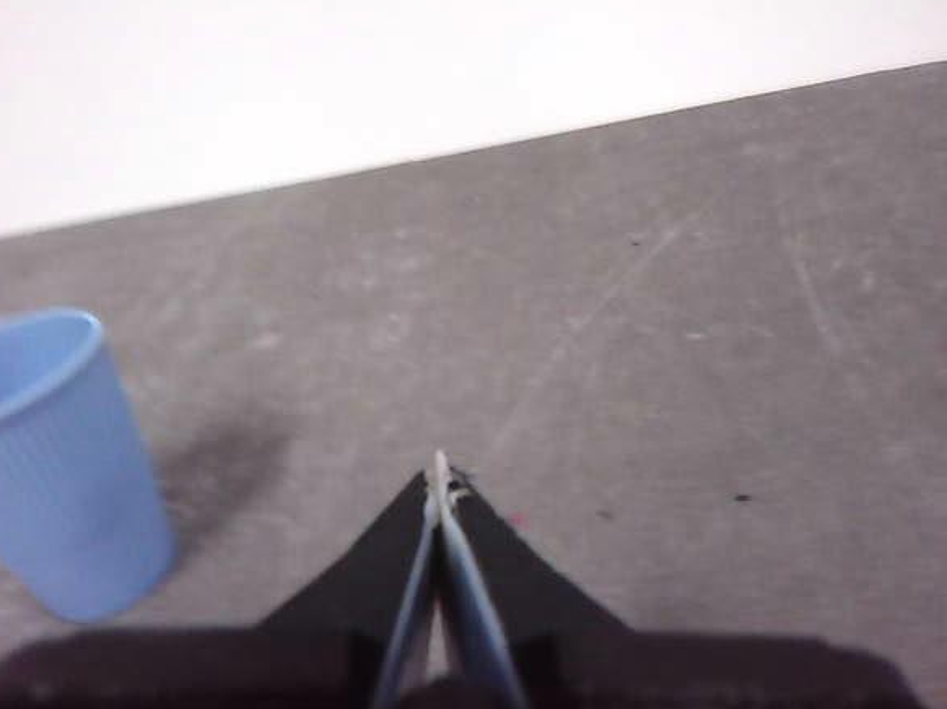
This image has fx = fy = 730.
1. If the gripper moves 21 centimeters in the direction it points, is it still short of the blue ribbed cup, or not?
no
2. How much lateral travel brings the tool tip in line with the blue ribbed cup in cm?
left by 13.7 centimeters
